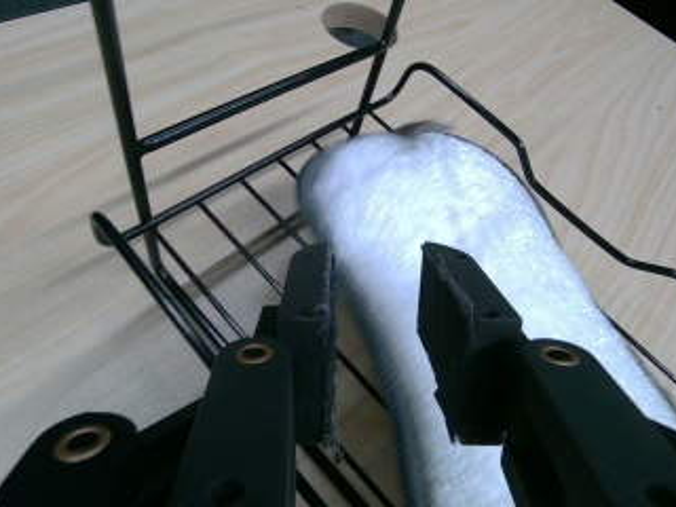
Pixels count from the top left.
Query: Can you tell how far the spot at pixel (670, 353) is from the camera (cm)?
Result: 21.2
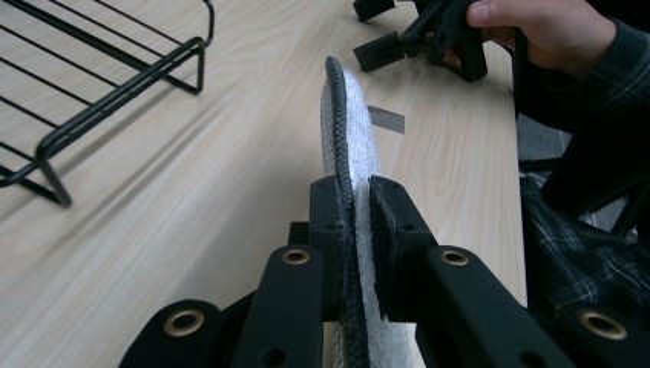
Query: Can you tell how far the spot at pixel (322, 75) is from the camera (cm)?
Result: 28.6
